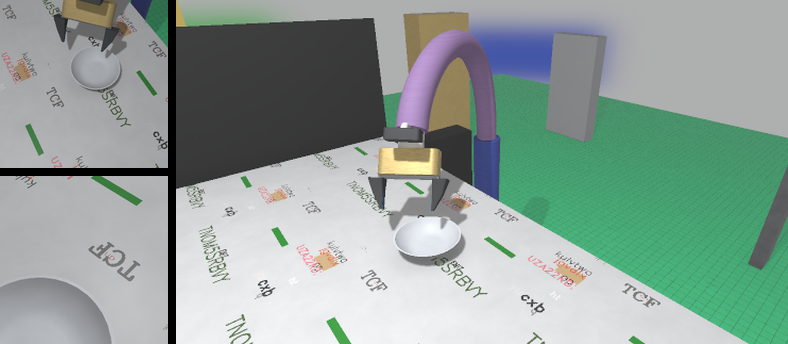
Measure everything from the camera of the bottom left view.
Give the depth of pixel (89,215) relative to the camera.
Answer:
approximately 11.3 in
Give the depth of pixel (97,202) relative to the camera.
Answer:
approximately 11.8 in
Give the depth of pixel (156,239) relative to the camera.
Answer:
approximately 10.4 in
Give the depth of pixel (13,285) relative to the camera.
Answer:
approximately 7.9 in
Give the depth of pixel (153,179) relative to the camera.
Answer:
approximately 12.8 in
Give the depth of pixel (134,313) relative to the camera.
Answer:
approximately 8.3 in
